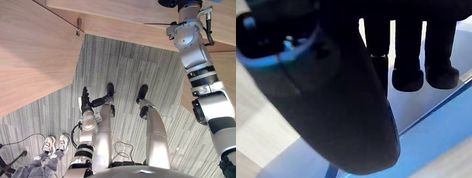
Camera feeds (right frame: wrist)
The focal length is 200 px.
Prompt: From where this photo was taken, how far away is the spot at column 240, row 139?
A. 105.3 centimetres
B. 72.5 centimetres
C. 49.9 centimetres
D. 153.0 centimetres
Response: C. 49.9 centimetres

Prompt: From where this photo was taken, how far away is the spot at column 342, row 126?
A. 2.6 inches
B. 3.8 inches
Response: A. 2.6 inches

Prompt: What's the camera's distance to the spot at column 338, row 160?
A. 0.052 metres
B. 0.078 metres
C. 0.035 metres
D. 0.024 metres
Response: B. 0.078 metres

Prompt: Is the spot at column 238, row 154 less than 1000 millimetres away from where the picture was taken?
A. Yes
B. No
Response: A. Yes

